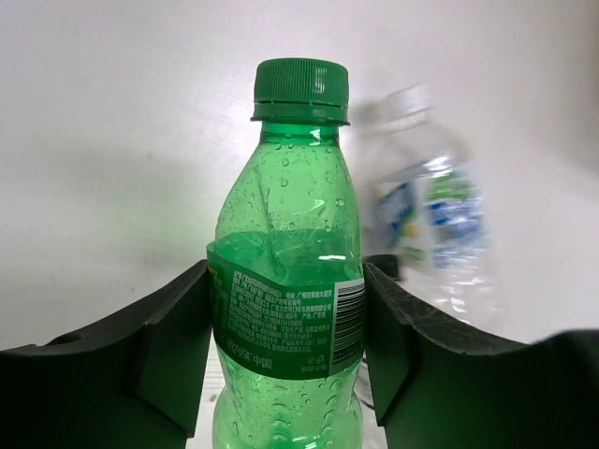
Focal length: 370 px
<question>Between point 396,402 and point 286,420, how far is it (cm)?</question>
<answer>4.9 cm</answer>
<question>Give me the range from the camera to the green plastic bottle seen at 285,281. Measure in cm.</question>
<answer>10.7 cm</answer>
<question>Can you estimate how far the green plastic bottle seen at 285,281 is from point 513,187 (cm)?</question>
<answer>33.8 cm</answer>
